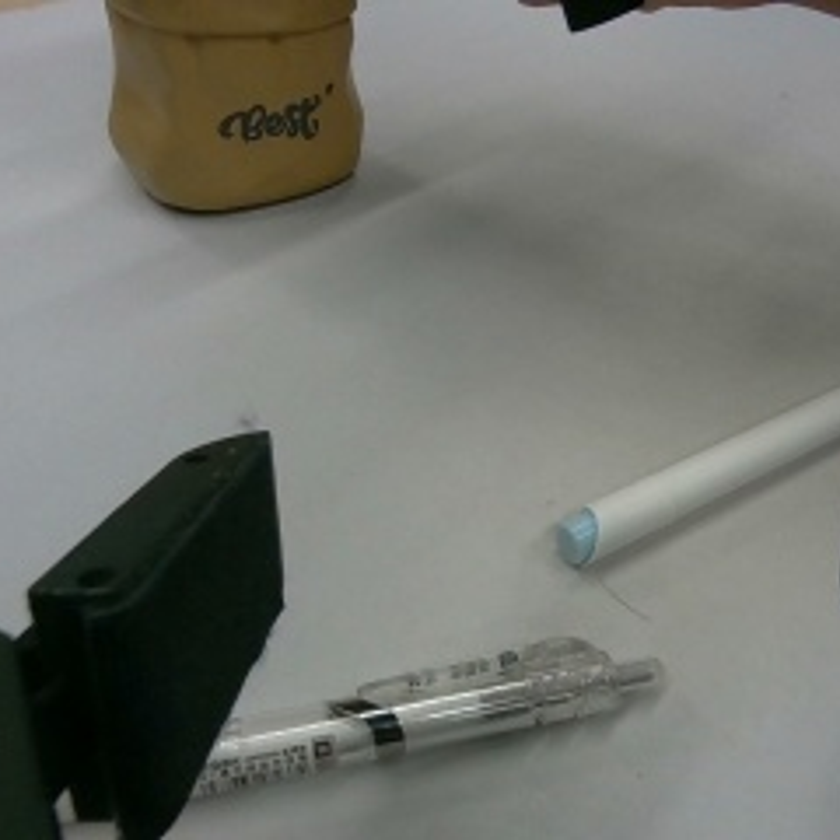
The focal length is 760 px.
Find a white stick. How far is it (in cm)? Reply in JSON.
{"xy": [677, 491], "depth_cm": 18.4}
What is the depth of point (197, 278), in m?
0.23
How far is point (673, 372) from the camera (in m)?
0.23
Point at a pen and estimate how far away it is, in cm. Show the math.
Pixel: (551, 680)
Endpoints: (416, 675), (430, 743)
Size in the image = √((430 − 416)² + (743 − 675)²) = 69 px
Real size ≈ 1.3 cm
Depth = focal length × real size / size in the image = 760 × 1.3 / 69 = 14.3 cm
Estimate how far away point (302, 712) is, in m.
0.14
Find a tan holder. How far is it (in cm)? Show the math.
Pixel: (239, 117)
Endpoints: (113, 105), (358, 105)
Size in the image = 358 − 113 = 245 px
Real size ≈ 7.7 cm
Depth = focal length × real size / size in the image = 760 × 7.7 / 245 = 23.9 cm
